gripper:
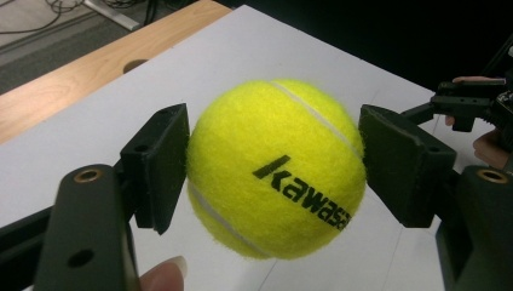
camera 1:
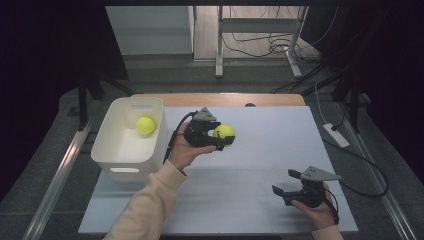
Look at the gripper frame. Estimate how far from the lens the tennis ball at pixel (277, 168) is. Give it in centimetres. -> 7.8 centimeters.
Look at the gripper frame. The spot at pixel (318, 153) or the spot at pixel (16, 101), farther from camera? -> The spot at pixel (16, 101).
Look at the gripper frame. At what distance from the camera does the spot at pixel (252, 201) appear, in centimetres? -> 8.1 centimeters.
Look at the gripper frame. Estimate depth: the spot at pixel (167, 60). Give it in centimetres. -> 39.1 centimeters.
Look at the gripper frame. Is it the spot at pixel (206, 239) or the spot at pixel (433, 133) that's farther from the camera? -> The spot at pixel (433, 133).
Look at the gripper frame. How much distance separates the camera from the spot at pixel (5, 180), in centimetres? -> 25.3 centimeters.
